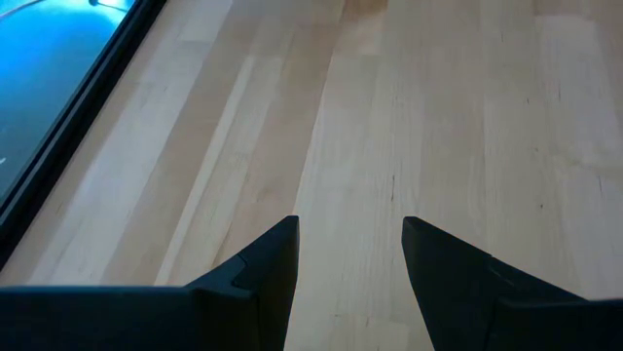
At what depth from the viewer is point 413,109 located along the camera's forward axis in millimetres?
272

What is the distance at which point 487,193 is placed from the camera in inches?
8.99

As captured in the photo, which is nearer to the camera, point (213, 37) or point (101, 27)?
point (213, 37)

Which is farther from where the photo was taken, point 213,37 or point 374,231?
point 213,37

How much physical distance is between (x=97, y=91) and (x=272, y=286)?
0.367 m

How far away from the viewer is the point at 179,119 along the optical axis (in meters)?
0.311

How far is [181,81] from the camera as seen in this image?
335 mm

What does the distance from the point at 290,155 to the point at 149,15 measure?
289mm

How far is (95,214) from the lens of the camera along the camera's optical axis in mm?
276

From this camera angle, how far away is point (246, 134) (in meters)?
0.289

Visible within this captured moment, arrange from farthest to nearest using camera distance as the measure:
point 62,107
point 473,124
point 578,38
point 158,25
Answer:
point 158,25 → point 62,107 → point 578,38 → point 473,124

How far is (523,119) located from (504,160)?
0.042 m

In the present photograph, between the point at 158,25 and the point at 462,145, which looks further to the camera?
the point at 158,25

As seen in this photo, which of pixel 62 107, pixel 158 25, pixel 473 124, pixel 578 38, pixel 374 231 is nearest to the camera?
pixel 374 231

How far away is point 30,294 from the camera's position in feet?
0.117

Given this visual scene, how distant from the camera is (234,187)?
0.266 m

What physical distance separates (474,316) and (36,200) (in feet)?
1.200

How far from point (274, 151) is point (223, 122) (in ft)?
0.214

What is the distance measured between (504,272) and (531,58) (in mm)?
287

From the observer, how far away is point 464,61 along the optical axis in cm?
28.5

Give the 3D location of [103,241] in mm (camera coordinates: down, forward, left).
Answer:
(53, 263, 177)

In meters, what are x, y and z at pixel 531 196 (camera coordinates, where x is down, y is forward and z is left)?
(0.013, 0.222, -0.155)

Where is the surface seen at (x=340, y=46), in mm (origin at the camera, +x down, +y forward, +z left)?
(-135, 321, -26)
